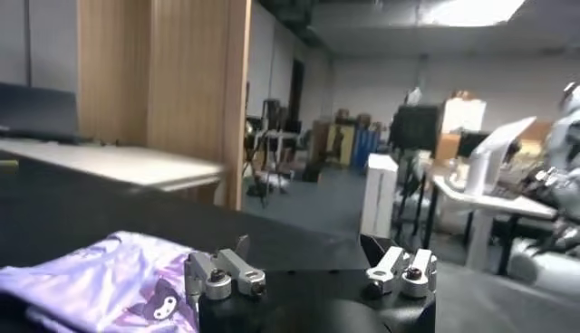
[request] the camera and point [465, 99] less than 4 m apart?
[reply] No
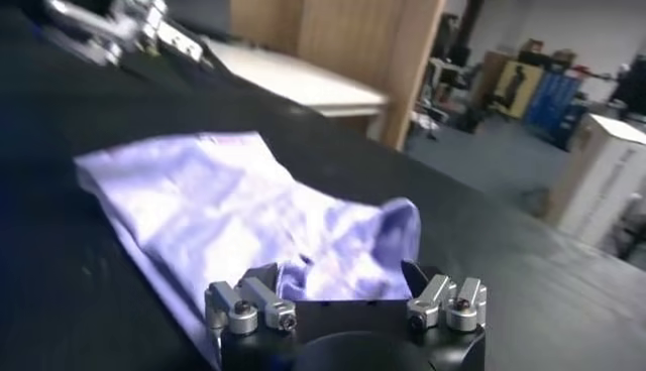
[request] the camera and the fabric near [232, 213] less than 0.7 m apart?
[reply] Yes
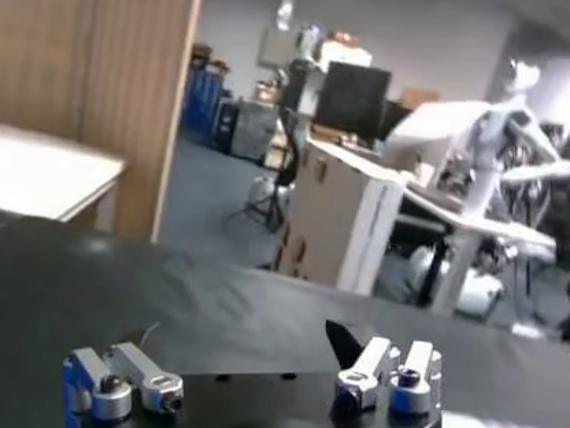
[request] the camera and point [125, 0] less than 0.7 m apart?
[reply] No
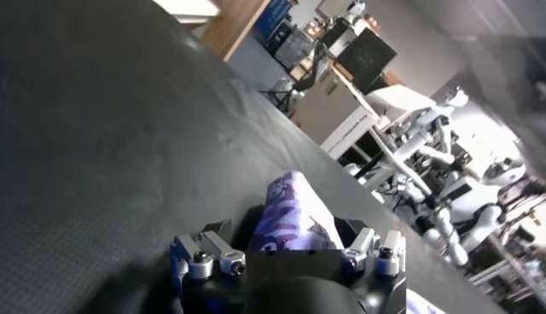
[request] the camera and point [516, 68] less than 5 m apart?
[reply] No
